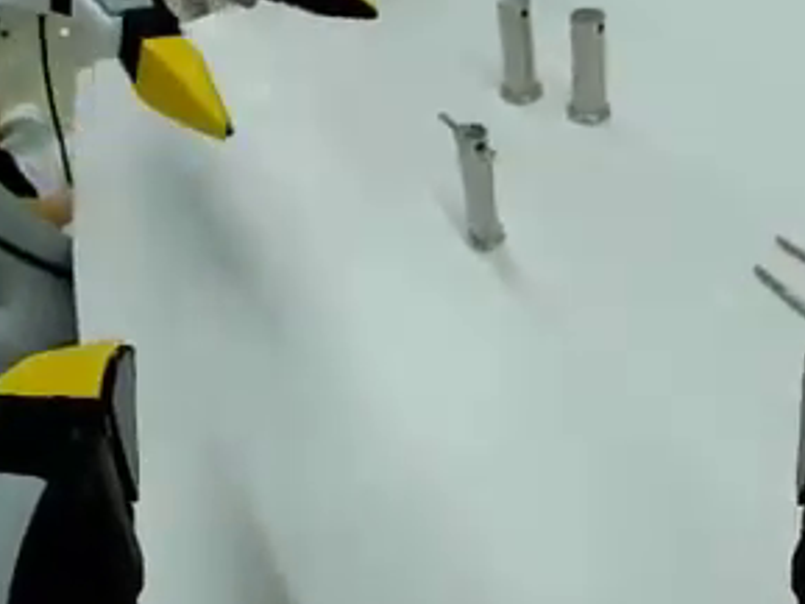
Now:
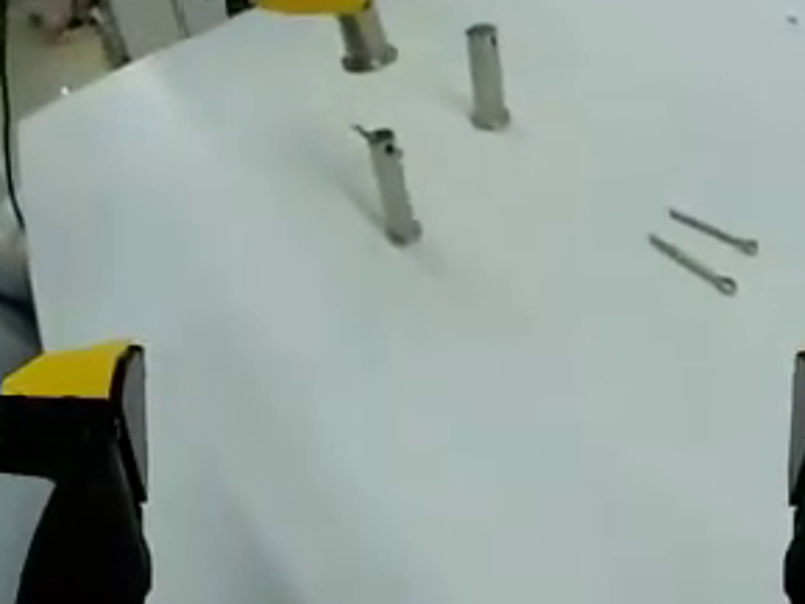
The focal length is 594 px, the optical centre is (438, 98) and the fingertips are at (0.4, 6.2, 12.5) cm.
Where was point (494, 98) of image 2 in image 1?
[595, 91]
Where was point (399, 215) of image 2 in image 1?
[484, 218]
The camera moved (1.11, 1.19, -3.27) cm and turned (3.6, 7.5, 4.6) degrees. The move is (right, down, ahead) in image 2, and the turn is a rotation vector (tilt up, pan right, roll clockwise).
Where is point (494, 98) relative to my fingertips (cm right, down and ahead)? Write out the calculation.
Same point in image 1: (595, 91)
Lens distortion: too large to triangulate
Depth ≈ 37.0 cm
Right of the camera = (x - centre x) × depth / focal length = (494 - 438) × 37.0 / 594 = 3.5 cm
Down from the camera = (y - centre y) × depth / focal length = (98 - 98) × 37.0 / 594 = 0.0 cm
From the fingertips = (right, down, depth) - fingertips = (3.5, 0.0, 37.0) - (0.4, 6.2, 12.5) = (3.1, -6.2, 24.5) cm
Would the fingertips close on that exact spot? no
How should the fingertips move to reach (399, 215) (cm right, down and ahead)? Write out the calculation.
Same point in image 1: (484, 218)
Lens distortion: small
With the camera's turn undone = (484, 218) rotated by (-3.6, -7.5, -4.6) degrees = (417, 256)
Disparity in y = 256 - 215 = 41 px
Pixels from centre = 256 - 98 = 158 px
Depth = (focal length × move down - pixels from centre × move ahead) / disparity = (594 × 1.19 - 158 × (-3.27)) / 41 = (706.86 - (-516.66)) / 41 = 1223.52 / 41 = 29.8 cm
Right of the camera = (x - centre x) × depth / focal length = (399 - 438) × 29.8 / 594 = -2.0 cm
Down from the camera = (y - centre y) × depth / focal length = (215 - 98) × 29.8 / 594 = 5.9 cm
From the fingertips = (right, down, depth) - fingertips = (-2.0, 5.9, 29.8) - (0.4, 6.2, 12.5) = (-2.4, -0.3, 17.3) cm
Would the fingertips close on that exact spot? no
